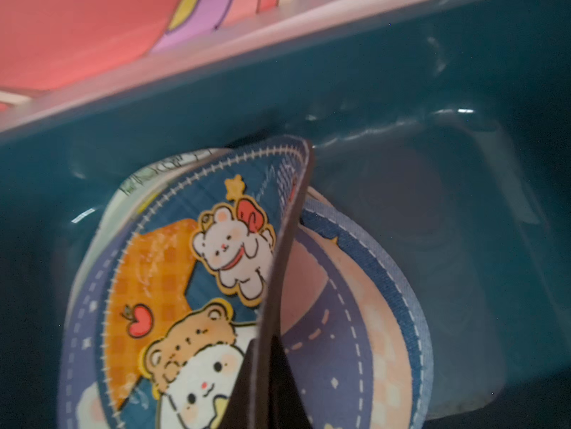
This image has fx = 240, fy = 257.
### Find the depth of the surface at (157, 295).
About 12.7 centimeters

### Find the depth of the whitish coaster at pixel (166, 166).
About 14.9 centimeters

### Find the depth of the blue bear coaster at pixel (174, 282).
About 12.7 centimeters

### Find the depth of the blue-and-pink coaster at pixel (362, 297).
About 12.5 centimeters

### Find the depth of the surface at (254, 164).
About 13.6 centimeters

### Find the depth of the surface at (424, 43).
About 12.9 centimeters

